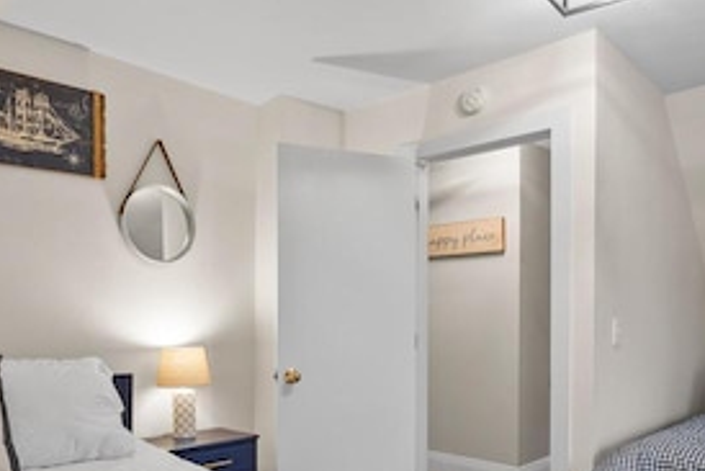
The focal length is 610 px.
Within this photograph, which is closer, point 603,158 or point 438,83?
point 603,158

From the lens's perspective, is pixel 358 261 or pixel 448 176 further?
pixel 448 176

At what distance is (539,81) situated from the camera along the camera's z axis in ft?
9.92

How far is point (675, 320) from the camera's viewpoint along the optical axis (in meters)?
3.61

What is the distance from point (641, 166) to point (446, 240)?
1658 mm

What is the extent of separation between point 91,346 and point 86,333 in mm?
64

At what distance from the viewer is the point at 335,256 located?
126 inches

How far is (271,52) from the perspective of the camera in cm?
289

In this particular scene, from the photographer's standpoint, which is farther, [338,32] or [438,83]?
[438,83]

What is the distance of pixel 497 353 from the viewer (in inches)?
173

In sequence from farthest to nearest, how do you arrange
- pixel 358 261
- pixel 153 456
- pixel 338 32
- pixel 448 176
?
pixel 448 176 → pixel 358 261 → pixel 338 32 → pixel 153 456

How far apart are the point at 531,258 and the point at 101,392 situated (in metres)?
3.18

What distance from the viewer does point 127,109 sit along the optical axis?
116 inches

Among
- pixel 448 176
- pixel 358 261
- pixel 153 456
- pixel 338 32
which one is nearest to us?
pixel 153 456

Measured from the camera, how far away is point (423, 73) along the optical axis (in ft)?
10.8

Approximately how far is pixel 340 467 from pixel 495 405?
1.69 meters

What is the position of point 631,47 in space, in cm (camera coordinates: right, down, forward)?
(124, -82, 308)

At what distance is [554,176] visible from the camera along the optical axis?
2877mm

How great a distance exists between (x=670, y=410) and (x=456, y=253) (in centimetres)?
176

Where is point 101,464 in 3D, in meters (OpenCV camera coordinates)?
(-0.85, 0.77, 1.89)

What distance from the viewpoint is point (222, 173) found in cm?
330

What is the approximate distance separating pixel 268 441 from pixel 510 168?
2556 mm

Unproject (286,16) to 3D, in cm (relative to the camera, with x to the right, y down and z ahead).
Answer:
(-29, -85, 259)
